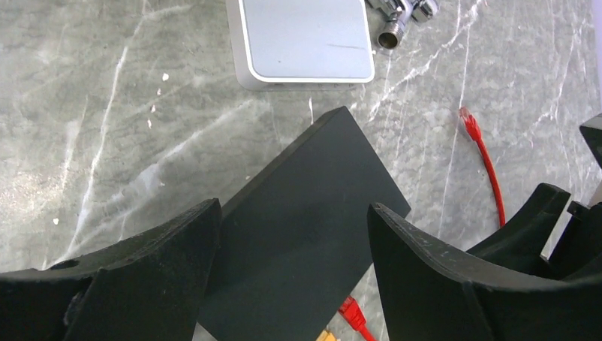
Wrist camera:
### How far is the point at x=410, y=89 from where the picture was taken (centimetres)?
29.8

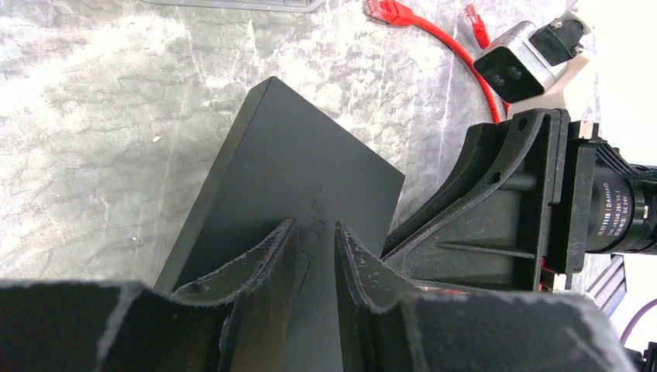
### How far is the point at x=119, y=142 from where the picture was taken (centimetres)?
13.4

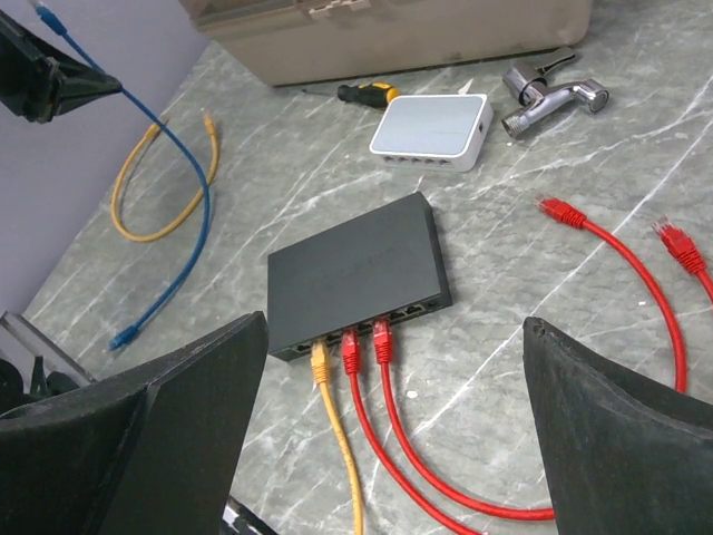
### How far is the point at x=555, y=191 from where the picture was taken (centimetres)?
36.6

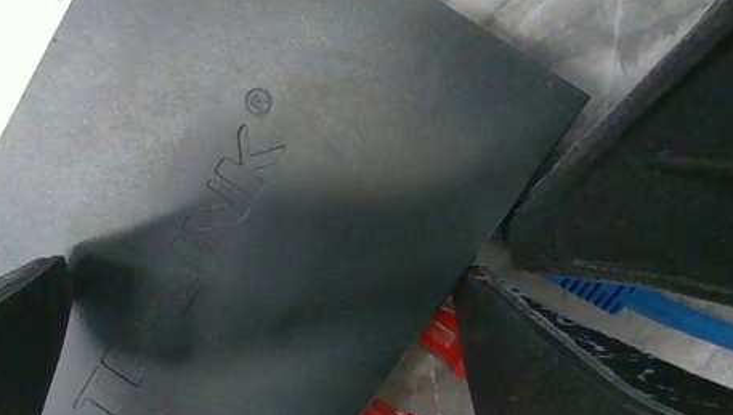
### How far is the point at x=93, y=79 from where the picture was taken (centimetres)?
14.0

